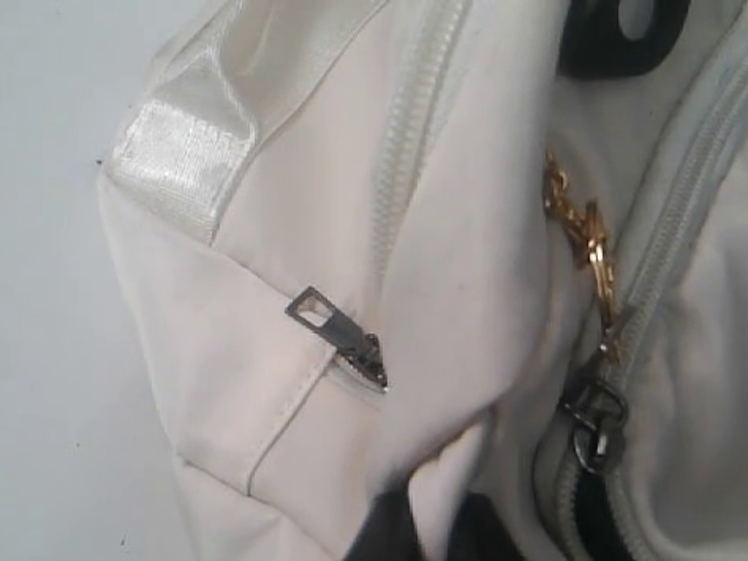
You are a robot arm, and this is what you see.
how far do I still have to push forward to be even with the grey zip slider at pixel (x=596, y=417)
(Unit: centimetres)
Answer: 3.0 centimeters
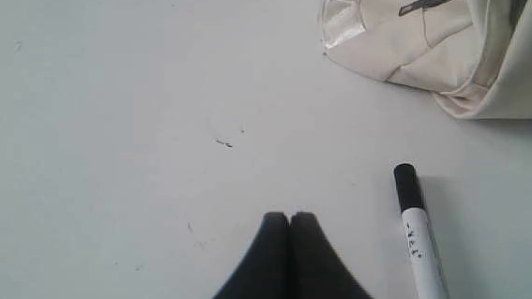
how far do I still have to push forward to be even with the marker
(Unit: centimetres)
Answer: 8.0 centimeters
